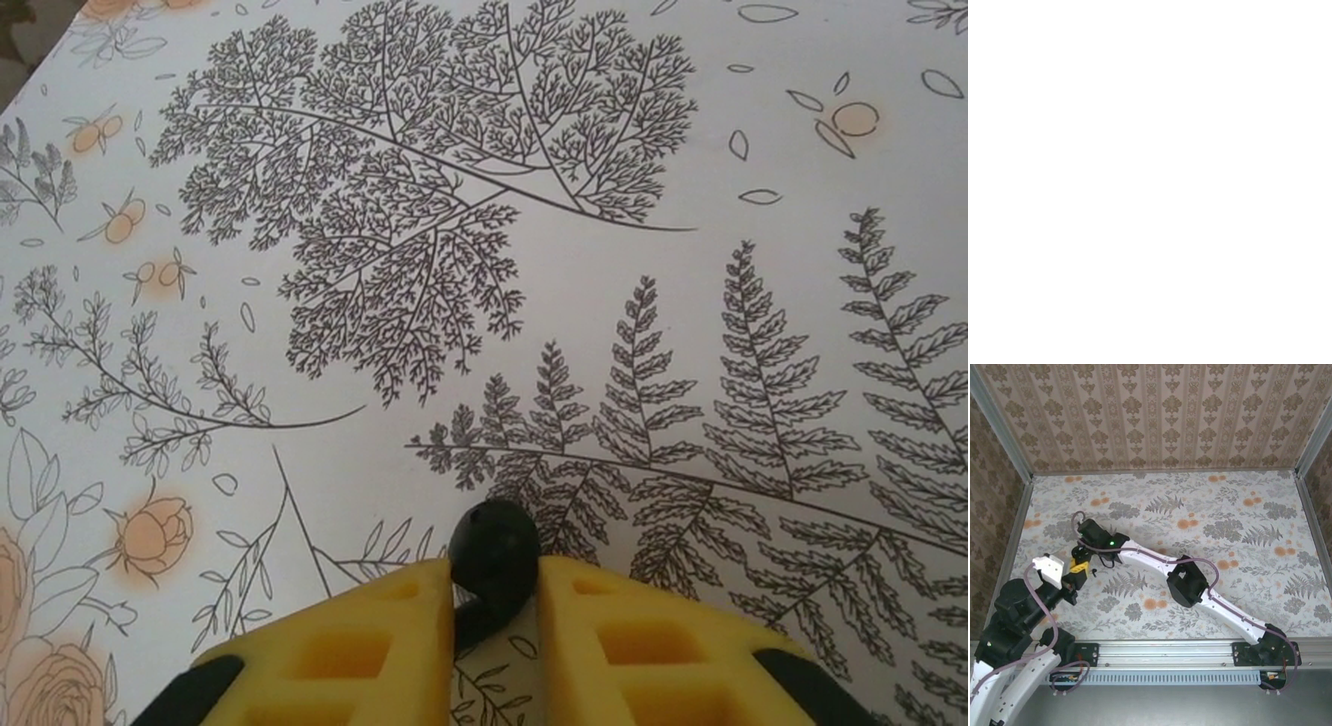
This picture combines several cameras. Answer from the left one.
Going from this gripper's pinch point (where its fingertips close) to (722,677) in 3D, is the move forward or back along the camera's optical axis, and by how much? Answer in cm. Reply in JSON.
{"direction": "back", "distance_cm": 3.5}

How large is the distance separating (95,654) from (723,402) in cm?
13.5

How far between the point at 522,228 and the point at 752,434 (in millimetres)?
59

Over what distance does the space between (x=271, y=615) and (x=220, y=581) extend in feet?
0.049

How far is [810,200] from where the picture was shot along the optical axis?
0.103 m

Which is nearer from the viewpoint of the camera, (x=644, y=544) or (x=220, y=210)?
(x=644, y=544)

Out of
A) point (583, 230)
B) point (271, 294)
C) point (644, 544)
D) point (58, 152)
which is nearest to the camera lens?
point (644, 544)

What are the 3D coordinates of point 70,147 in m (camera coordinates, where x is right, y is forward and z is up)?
(-0.138, 0.193, 0.071)

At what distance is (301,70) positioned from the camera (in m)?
0.164

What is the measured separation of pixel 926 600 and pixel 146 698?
13.6cm

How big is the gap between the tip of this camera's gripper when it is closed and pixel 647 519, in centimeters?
2.7

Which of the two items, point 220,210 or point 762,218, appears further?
point 220,210

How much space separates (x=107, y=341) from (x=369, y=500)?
9.4 cm

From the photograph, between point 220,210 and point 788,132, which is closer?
point 788,132

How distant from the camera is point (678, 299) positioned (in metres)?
0.105

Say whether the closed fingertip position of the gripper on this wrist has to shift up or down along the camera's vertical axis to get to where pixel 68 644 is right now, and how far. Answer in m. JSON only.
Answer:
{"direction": "down", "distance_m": 0.025}

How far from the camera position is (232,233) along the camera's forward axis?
152mm

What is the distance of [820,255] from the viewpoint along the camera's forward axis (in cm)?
10.0

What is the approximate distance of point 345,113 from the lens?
5.99 inches

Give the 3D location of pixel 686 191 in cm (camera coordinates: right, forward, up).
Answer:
(3.8, 11.2, 3.3)

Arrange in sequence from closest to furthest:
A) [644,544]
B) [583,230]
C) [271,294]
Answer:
[644,544] → [583,230] → [271,294]

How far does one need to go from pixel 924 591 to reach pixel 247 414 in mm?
125

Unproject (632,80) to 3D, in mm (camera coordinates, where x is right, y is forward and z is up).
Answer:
(31, 125, 60)

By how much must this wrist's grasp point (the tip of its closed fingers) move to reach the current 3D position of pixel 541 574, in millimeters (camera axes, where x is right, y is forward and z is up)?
(6, -10, 6)

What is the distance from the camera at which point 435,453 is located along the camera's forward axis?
0.366 ft

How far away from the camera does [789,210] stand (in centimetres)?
10.4

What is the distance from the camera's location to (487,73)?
140 millimetres
